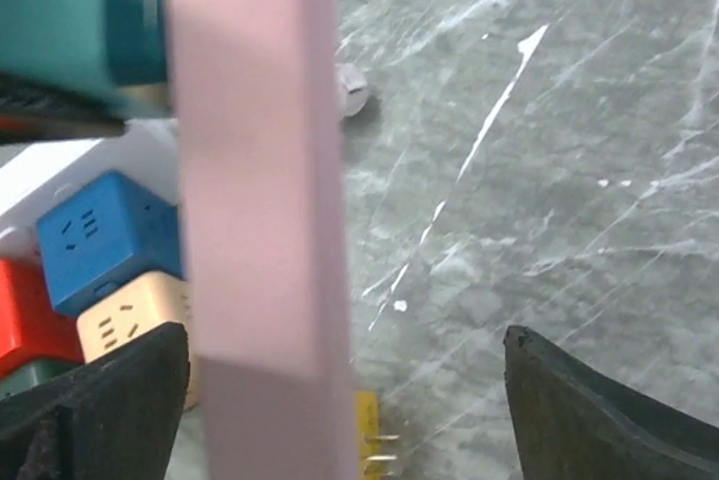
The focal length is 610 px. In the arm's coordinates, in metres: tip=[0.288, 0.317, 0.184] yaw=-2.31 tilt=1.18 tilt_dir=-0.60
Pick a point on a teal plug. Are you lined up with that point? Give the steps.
Teal plug: pixel (66, 16)
Where the gripper would land if lowered straight down: (344, 337)
Gap right in the picture ≈ -0.036 m
Gap up in the picture ≈ 0.057 m
Picture right, in the arm's axes = (cos(yaw), sin(yaw)) = (cos(-2.31), sin(-2.31)) = (-0.674, -0.739)
Picture up, in the arm's axes = (-sin(yaw), cos(yaw)) = (0.739, -0.674)
Move = gap right × picture right + gap up × picture up = -0.036 × (-0.674, -0.739) + 0.057 × (0.739, -0.674) = (0.066, -0.012) m
New position = tip + move = (0.288, 0.317) + (0.066, -0.012) = (0.354, 0.305) m
Distance to move = √(0.066² + (-0.012)²) = 0.067 m
Lined up (within 0.02 m)? 0.067 ≥ 0.02, so no
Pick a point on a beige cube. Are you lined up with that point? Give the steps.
Beige cube: pixel (144, 305)
Where the gripper would land if lowered straight down: (344, 337)
Gap right in the picture ≈ -0.152 m
Gap up in the picture ≈ 0.041 m
Picture right, in the arm's axes = (cos(yaw), sin(yaw)) = (cos(-2.31), sin(-2.31)) = (-0.674, -0.739)
Picture up, in the arm's axes = (-sin(yaw), cos(yaw)) = (0.739, -0.674)
Move = gap right × picture right + gap up × picture up = -0.152 × (-0.674, -0.739) + 0.041 × (0.739, -0.674) = (0.133, 0.085) m
New position = tip + move = (0.288, 0.317) + (0.133, 0.085) = (0.421, 0.402) m
Distance to move = √(0.133² + 0.085²) = 0.158 m
Lined up (within 0.02 m)? 0.158 ≥ 0.02, so no
